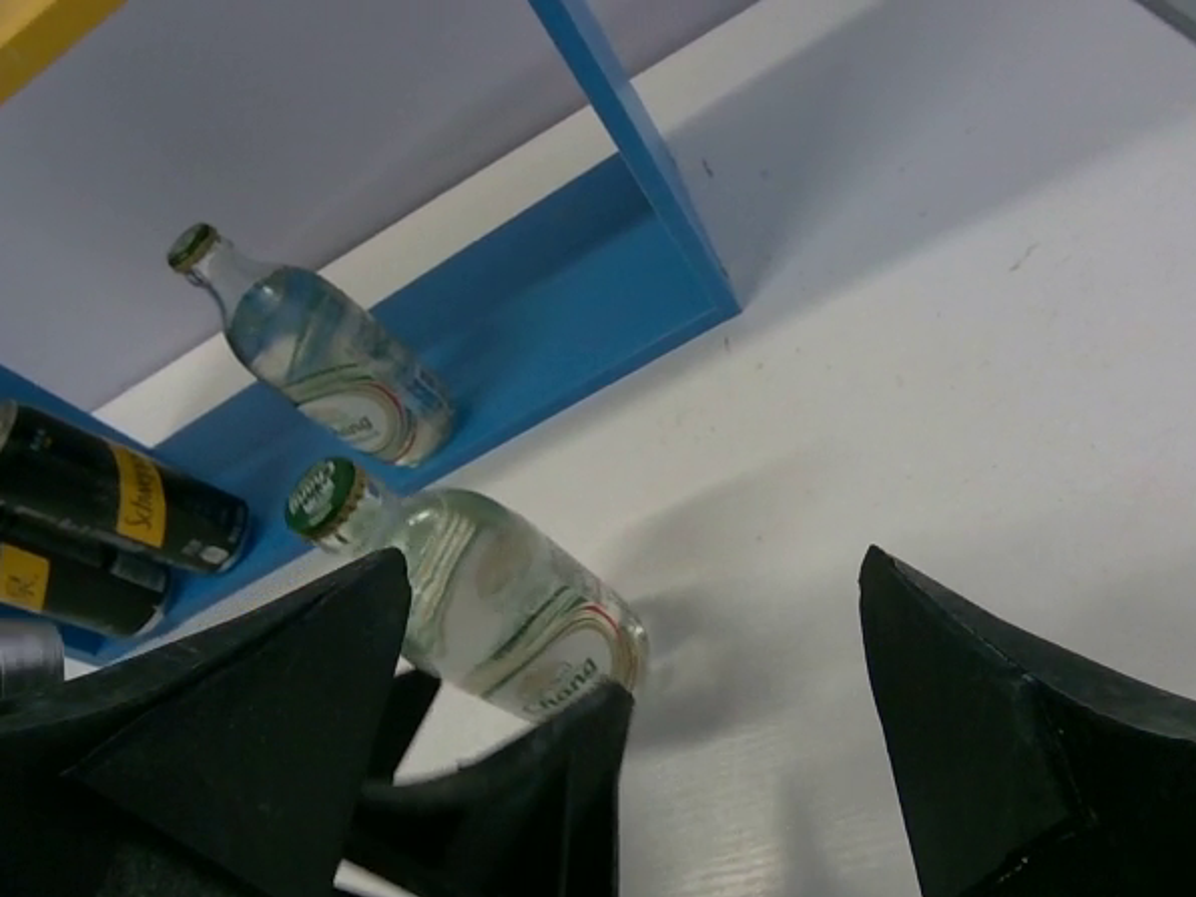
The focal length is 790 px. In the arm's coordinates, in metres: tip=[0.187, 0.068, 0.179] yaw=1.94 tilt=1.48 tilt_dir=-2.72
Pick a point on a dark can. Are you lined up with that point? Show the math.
Dark can: at (69, 480)
Where the gripper would land if it went straight down: (872, 777)
Gap right in the picture ~ -0.389 m
Gap up in the picture ~ 0.168 m
Picture right, in the arm's axes = (cos(yaw), sin(yaw)) = (cos(1.94), sin(1.94)) = (-0.361, 0.933)
Picture up, in the arm's axes = (-sin(yaw), cos(yaw)) = (-0.933, -0.361)
Move = gap right * picture right + gap up * picture up = -0.389 * (-0.361, 0.933) + 0.168 * (-0.933, -0.361) = (-0.016, -0.424) m
Target = tip + move = (0.187, 0.068) + (-0.016, -0.424) = (0.171, -0.356) m
Length of the move = sqrt((-0.016)**2 + (-0.424)**2) = 0.424 m
Lined up (within 0.02 m)? 0.424 >= 0.02, so no
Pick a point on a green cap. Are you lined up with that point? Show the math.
Green cap: at (324, 496)
Where the gripper would land if it went straight down: (872, 777)
Gap right in the picture ~ -0.120 m
Gap up in the picture ~ 0.061 m
Picture right, in the arm's axes = (cos(yaw), sin(yaw)) = (cos(1.94), sin(1.94)) = (-0.361, 0.933)
Picture up, in the arm's axes = (-sin(yaw), cos(yaw)) = (-0.933, -0.361)
Move = gap right * picture right + gap up * picture up = -0.120 * (-0.361, 0.933) + 0.061 * (-0.933, -0.361) = (-0.014, -0.134) m
Target = tip + move = (0.187, 0.068) + (-0.014, -0.134) = (0.173, -0.066) m
Length of the move = sqrt((-0.014)**2 + (-0.134)**2) = 0.135 m
Lined up (within 0.02 m)? 0.135 >= 0.02, so no
